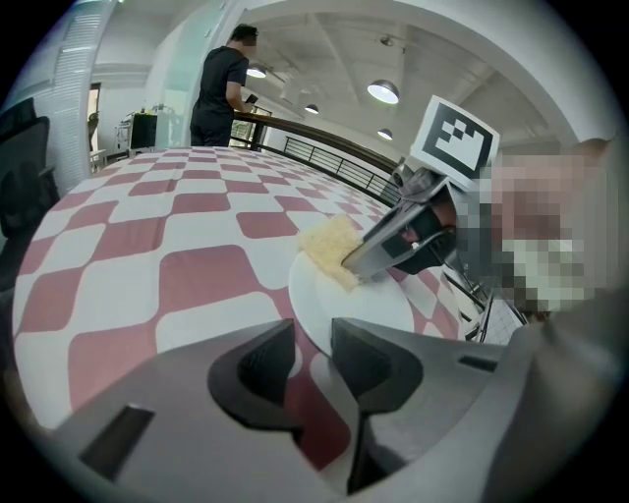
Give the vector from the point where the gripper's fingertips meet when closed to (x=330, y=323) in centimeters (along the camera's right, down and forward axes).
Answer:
(0.8, 1.1, 0.6)

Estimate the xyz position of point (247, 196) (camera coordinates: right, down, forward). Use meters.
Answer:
(-0.116, -0.091, 0.243)

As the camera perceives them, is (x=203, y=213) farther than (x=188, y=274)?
Yes

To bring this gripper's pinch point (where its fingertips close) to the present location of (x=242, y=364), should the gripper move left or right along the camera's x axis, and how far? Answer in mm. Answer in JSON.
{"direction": "left", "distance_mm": 39}

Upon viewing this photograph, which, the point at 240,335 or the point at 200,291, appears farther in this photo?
the point at 200,291

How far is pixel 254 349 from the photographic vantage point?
0.205 feet

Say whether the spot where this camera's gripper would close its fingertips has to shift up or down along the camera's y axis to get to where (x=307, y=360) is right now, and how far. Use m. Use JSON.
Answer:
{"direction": "down", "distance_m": 0.028}

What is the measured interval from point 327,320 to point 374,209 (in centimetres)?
51.8

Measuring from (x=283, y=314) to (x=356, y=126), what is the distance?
19.972 ft

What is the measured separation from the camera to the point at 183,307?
0.084 metres

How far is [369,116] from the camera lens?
11.948 feet

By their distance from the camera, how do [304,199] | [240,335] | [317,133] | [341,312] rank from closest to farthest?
[240,335]
[341,312]
[304,199]
[317,133]

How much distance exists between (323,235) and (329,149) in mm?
6284

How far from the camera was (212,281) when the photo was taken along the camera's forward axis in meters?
0.110

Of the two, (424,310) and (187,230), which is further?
(424,310)

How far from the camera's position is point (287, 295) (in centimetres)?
13.0

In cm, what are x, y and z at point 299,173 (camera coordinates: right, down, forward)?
(-5.0, -28.8, 53.4)

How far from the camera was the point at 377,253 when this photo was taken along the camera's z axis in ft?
0.426

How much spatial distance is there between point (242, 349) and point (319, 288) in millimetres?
93

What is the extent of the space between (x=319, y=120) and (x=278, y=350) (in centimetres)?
682.4

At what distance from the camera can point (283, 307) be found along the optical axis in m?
0.119

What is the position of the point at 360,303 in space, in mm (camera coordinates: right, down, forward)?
(50, 58, 146)

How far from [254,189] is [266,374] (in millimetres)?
302

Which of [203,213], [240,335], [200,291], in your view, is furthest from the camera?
[203,213]

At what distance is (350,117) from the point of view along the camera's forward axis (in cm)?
400.7

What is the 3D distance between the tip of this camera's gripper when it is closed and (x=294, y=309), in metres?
0.023

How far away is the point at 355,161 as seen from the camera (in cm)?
487.5
